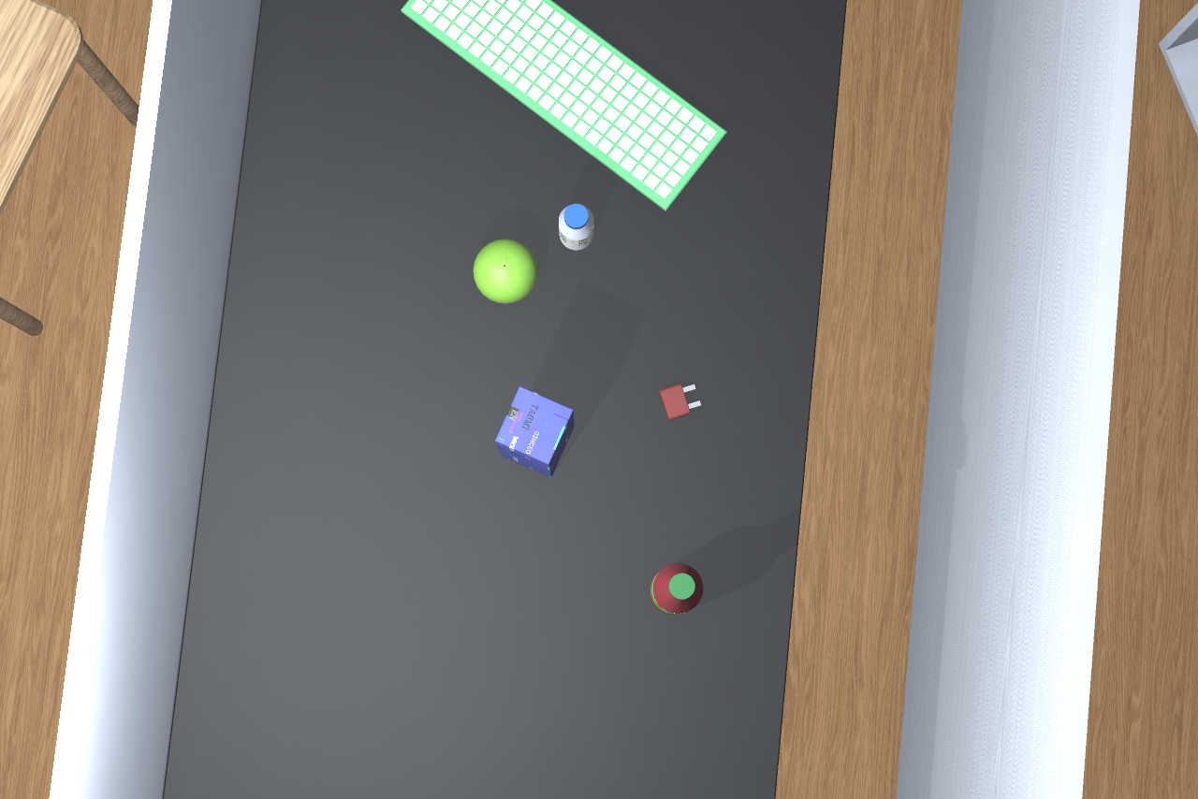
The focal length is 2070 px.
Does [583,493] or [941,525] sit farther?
[941,525]

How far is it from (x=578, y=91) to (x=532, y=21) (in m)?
0.111

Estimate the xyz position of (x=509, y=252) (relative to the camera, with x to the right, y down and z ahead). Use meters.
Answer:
(-0.112, -0.185, 2.593)

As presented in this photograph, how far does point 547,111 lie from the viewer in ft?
8.772

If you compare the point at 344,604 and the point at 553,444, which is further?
the point at 344,604

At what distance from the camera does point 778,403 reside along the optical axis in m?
2.646

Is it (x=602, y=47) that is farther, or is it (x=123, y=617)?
(x=602, y=47)

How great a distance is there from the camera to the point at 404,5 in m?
2.690

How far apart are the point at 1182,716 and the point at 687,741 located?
1.064 metres

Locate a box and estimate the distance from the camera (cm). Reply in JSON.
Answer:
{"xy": [535, 431], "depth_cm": 243.7}

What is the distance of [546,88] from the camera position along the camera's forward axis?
2674 mm

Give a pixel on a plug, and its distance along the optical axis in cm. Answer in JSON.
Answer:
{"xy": [677, 400], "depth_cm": 263.1}

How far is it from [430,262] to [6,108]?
702mm

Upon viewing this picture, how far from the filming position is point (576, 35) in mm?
2683

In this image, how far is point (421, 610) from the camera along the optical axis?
261.2 cm

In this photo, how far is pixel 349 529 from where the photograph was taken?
8.606ft

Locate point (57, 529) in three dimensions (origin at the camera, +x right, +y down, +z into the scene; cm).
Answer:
(-86.3, 20.7, 329.9)

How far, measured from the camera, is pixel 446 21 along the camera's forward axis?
2.683m

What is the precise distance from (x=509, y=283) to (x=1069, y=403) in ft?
2.330
